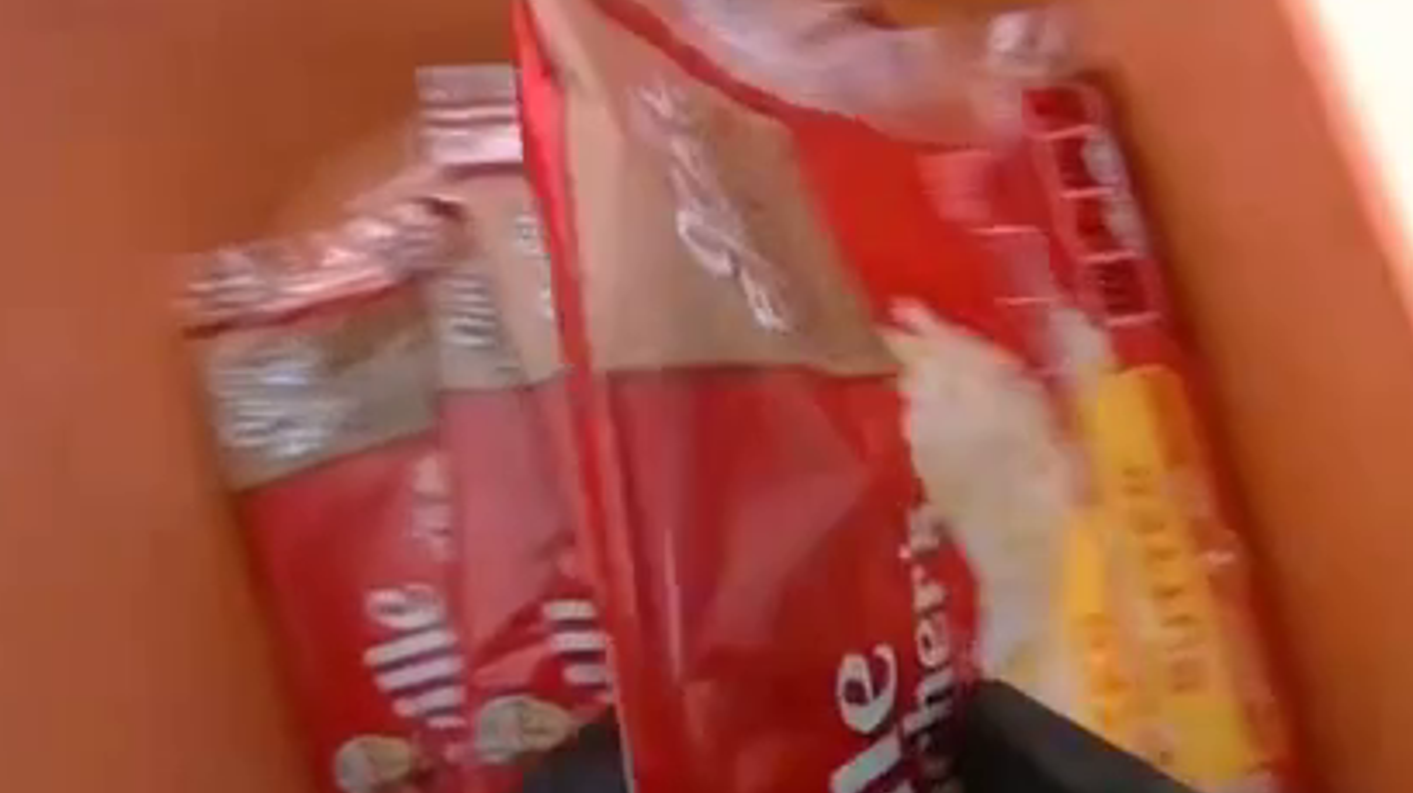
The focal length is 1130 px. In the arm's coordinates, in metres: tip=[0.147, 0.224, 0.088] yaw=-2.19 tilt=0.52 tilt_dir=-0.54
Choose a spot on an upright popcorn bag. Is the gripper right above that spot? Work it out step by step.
Upright popcorn bag: at (805, 580)
Going straight down, the gripper lands at: (829, 749)
Offset right in the image ≈ -0.003 m
Offset up in the image ≈ 0.013 m
Image right, in the arm's axes = (cos(yaw), sin(yaw)) = (cos(-2.19), sin(-2.19)) = (-0.580, -0.814)
Image up, in the arm's axes = (-sin(yaw), cos(yaw)) = (0.814, -0.580)
Move = offset right * image right + offset up * image up = -0.003 * (-0.580, -0.814) + 0.013 * (0.814, -0.580) = (0.012, -0.005) m
Goal = tip + move = (0.147, 0.224) + (0.012, -0.005) = (0.159, 0.219) m
Distance to move = sqrt(0.012^2 + (-0.005)^2) = 0.013 m
Lined up (within 0.02 m)? 0.013 < 0.02, so yes
